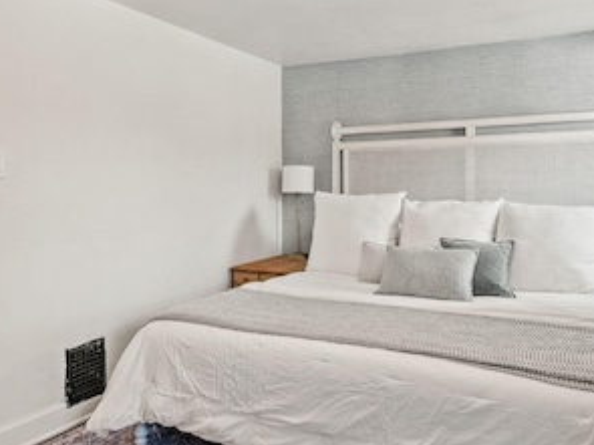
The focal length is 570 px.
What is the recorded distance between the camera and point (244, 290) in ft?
10.2

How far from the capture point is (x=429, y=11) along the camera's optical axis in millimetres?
3252

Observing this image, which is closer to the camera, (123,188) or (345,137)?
(123,188)

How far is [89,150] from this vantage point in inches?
121

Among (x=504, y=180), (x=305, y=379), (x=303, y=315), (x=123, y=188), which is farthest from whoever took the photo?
(x=504, y=180)

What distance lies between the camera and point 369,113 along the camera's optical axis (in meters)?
4.44

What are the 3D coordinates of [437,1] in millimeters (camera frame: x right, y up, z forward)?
(780, 1230, 3080)

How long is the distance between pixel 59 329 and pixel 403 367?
185cm

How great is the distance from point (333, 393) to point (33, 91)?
6.61ft

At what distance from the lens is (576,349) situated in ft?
6.87

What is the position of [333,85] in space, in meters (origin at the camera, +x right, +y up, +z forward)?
(0.30, 1.12, 4.57)

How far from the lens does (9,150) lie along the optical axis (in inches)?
105

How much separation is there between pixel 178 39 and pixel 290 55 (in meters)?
1.02

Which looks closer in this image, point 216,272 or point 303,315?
point 303,315

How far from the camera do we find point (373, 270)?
348 cm

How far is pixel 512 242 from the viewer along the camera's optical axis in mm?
3300

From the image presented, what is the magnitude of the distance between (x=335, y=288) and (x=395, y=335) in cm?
104

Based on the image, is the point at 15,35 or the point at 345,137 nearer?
the point at 15,35

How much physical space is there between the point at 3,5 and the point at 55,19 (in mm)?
282

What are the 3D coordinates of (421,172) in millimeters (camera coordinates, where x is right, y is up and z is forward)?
(932, 383, 4209)

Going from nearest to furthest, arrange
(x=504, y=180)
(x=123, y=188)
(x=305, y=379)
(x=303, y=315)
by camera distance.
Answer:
(x=305, y=379) → (x=303, y=315) → (x=123, y=188) → (x=504, y=180)

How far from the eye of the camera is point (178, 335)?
2.50 metres

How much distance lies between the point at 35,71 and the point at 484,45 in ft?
9.64
